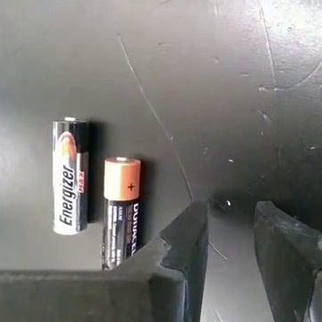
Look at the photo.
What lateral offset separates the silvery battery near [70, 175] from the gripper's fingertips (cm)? Estimate: 6.5 centimeters left.
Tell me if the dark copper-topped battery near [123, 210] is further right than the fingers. no
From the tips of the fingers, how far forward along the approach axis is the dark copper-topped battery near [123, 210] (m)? Looks like 0.007 meters.
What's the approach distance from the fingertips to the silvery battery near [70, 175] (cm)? 1.7 centimeters more.
